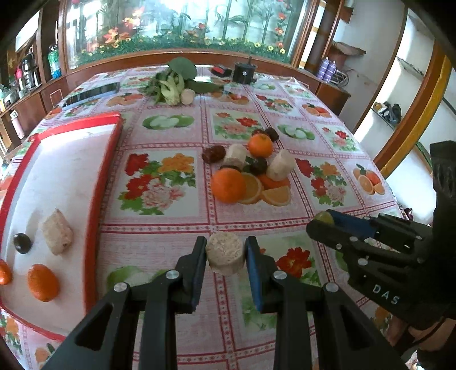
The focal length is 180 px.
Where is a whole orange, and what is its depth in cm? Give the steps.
Position in the image: (228, 186)
Endpoints: (211, 185), (246, 185)
Apparent size = 246 − 211 = 35 px
Actual size ≈ 3.5 cm
Distance = focal length × actual size / apparent size = 180 × 3.5 / 35 = 18.0 cm
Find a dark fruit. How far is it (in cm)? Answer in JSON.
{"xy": [268, 130], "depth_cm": 26.1}
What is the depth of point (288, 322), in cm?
4.8
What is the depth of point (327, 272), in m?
0.15
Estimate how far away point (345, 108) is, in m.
1.20
